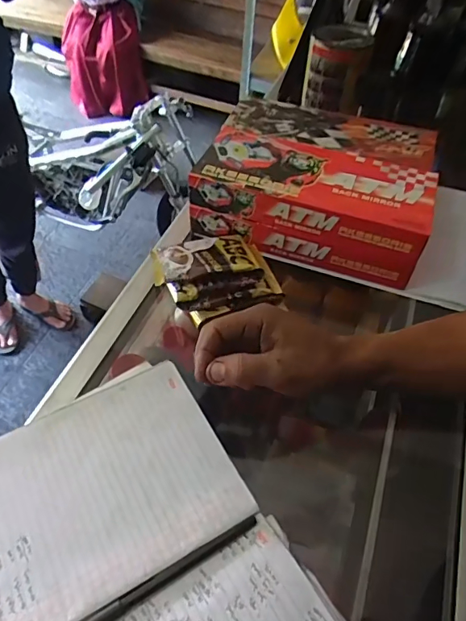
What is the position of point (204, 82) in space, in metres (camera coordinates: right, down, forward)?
(-0.153, -1.219, 2.447)

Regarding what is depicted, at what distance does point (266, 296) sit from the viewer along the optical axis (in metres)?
0.475

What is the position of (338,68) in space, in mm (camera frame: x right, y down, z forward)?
(142, -327, 618)

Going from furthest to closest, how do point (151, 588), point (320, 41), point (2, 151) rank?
point (2, 151) → point (320, 41) → point (151, 588)

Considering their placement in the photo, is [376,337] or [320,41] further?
[320,41]

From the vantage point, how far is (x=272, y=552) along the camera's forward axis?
330mm

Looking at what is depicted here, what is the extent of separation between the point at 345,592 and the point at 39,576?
1.801ft

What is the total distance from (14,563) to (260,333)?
0.803 ft

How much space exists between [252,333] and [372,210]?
0.205m

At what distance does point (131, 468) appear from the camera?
14.74 inches

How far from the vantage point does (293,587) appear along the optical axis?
312 mm

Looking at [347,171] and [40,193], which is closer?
[347,171]

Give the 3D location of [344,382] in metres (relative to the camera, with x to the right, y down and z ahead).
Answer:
(0.092, 0.059, 0.376)

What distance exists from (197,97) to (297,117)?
6.874ft

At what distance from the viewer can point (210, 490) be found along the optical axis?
36.2 cm

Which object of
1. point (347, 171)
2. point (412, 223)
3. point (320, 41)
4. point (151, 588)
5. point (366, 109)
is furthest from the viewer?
point (366, 109)

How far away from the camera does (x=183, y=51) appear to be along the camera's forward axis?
7.541 feet

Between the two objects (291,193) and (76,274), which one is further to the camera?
(76,274)

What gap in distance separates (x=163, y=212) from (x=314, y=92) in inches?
41.37

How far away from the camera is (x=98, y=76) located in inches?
96.60

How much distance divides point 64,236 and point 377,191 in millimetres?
1721

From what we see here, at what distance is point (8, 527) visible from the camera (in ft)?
1.123

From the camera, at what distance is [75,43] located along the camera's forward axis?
236.4 cm
